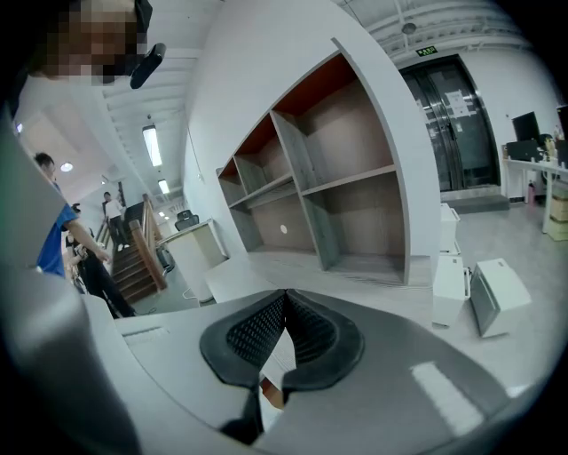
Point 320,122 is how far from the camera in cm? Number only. 36
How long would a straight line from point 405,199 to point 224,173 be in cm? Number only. 86
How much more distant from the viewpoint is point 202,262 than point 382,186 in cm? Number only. 92
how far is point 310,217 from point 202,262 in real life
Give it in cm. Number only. 135
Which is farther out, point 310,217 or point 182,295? point 182,295
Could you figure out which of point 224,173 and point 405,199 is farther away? point 224,173
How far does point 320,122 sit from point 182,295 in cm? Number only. 274
